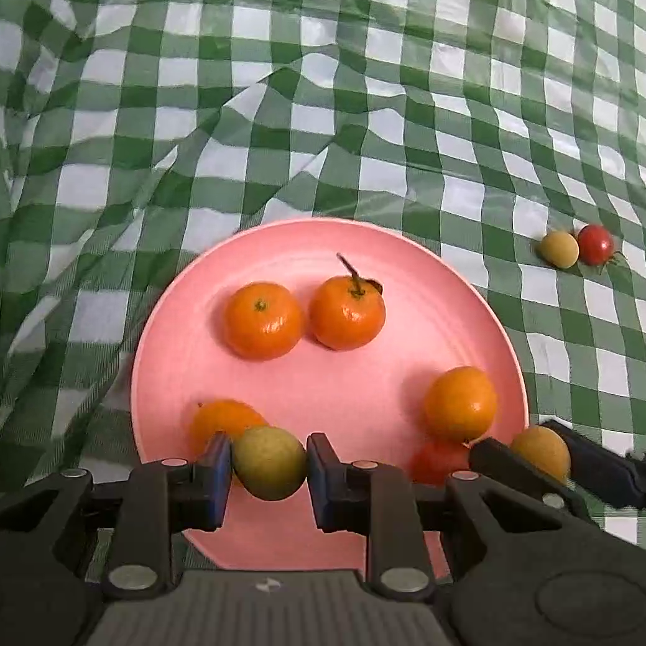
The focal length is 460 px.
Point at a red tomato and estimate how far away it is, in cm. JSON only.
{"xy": [595, 245], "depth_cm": 28.3}
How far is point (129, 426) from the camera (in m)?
0.21
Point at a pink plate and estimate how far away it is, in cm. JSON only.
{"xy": [361, 396], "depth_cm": 23.0}
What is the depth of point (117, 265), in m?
0.25
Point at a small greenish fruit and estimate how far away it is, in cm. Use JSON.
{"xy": [561, 250], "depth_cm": 28.1}
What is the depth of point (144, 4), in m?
0.31
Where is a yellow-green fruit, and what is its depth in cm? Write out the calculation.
Location: (268, 455)
Edge pixels: (267, 426), (272, 500)
Size in the image = sqrt((272 - 267)^2 + (500 - 426)^2) = 74 px
True size: about 2.2 cm
Distance = focal length * true size / size in the image = 460 * 2.2 / 74 = 13.7 cm
